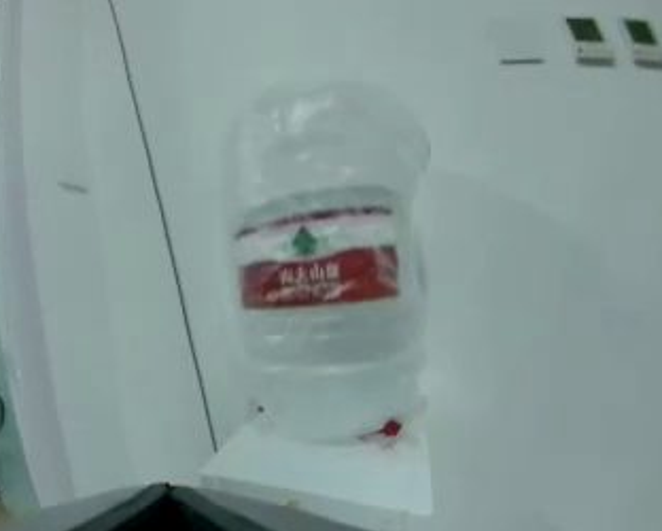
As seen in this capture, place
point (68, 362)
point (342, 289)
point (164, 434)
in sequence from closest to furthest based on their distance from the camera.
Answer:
point (342, 289) < point (68, 362) < point (164, 434)

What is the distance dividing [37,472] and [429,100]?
1069 millimetres

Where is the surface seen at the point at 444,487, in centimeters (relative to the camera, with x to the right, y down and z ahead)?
(24.4, 38.7, 54.8)

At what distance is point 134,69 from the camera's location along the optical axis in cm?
66.9

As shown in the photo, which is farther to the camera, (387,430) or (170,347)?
(170,347)

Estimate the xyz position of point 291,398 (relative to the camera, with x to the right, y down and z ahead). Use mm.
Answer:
(-42, 167, 392)

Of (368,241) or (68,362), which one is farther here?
(68,362)

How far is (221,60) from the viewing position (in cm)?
63.2

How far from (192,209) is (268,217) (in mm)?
350

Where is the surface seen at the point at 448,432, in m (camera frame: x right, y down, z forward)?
(0.226, 0.276, 0.553)

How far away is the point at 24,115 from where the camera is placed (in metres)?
0.526

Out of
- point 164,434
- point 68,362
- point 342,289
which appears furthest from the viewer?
point 164,434

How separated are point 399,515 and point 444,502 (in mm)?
333

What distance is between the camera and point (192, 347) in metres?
0.634

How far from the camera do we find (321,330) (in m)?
0.358

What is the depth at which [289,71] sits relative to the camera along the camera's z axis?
1.997ft

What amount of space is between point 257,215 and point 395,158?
165 millimetres

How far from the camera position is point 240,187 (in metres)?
0.392

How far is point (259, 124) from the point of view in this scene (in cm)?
38.2

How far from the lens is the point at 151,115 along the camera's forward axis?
65.8 centimetres

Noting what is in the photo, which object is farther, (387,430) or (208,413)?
(208,413)

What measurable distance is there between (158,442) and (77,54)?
1.185 meters

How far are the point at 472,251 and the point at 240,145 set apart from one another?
39.2 centimetres
